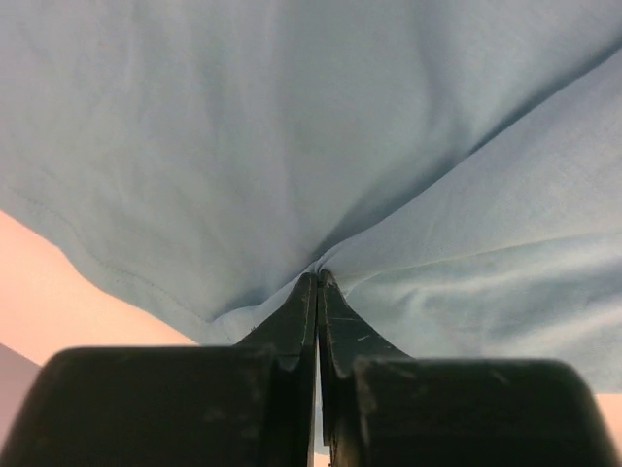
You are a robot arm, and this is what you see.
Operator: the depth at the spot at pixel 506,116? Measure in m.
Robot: 0.107 meters
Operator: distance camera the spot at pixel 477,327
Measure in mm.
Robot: 151 millimeters
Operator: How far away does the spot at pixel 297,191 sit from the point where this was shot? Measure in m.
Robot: 0.137 meters
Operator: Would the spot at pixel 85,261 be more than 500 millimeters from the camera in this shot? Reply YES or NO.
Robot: NO
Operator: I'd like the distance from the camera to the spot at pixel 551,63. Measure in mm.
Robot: 96 millimeters
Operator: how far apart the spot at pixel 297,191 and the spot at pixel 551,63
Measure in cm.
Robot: 8.3 centimeters
